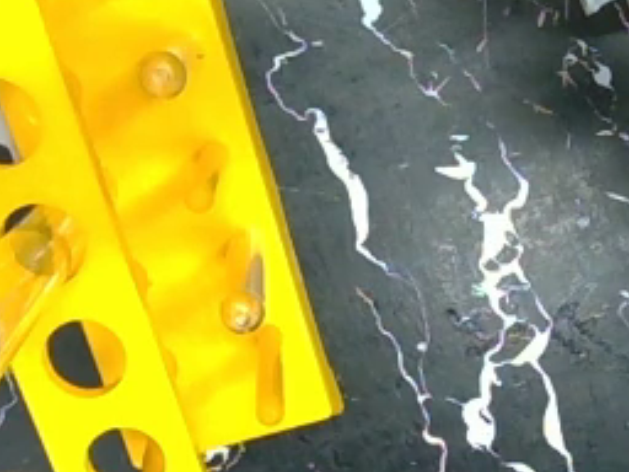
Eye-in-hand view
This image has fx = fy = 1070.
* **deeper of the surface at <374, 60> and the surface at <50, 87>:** The surface at <374, 60>.
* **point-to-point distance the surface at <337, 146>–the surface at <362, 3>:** 5 cm.
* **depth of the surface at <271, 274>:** 36 cm.
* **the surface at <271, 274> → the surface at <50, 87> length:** 12 cm.
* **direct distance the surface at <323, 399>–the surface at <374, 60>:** 12 cm.
